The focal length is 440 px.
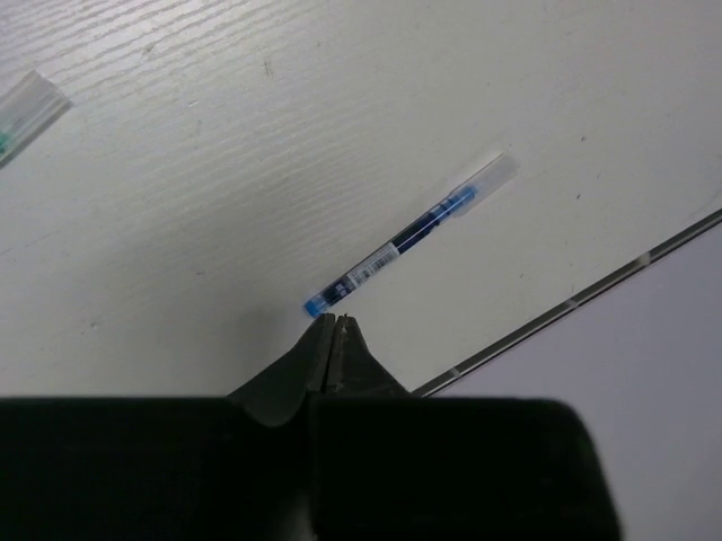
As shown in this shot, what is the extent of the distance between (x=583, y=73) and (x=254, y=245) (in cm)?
20.8

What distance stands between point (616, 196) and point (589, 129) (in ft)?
0.174

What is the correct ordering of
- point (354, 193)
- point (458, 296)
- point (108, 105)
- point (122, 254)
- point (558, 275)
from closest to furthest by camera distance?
point (108, 105)
point (122, 254)
point (354, 193)
point (458, 296)
point (558, 275)

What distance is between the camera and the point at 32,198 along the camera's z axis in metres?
0.184

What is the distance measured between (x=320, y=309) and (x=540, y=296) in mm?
152

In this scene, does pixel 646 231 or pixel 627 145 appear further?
pixel 646 231

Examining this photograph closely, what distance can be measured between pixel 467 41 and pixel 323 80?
79 millimetres

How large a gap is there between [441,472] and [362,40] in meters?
0.214

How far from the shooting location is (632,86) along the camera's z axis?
10.35 inches

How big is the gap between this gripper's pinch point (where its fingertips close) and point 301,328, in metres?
0.098

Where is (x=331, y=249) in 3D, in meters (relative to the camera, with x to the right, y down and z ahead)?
(-0.011, -0.013, 0.235)

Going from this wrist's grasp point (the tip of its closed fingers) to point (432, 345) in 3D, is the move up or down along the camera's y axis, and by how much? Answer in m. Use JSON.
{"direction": "down", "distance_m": 0.027}

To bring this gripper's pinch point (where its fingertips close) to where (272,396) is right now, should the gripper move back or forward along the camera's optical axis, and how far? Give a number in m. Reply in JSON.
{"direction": "back", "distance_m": 0.070}

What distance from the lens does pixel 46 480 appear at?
3.1 centimetres

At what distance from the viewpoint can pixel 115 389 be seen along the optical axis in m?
0.221

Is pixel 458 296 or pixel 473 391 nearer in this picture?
pixel 458 296

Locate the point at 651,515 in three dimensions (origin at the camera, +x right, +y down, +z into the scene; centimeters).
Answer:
(29.6, 23.9, 43.4)

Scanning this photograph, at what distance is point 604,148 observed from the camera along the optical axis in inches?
10.67

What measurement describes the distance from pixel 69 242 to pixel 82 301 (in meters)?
0.028

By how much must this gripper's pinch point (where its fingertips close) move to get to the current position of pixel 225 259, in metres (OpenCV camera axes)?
(-0.057, -0.024, 0.069)

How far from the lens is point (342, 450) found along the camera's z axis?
0.104ft

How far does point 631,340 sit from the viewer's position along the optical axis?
33.6 cm

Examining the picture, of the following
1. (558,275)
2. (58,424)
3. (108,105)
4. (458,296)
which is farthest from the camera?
(558,275)

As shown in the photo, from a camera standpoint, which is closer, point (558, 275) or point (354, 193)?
point (354, 193)

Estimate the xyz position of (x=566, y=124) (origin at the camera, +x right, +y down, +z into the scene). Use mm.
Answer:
(125, -88, 257)

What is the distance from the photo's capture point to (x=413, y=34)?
21.3 centimetres

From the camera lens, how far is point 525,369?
11.97 inches
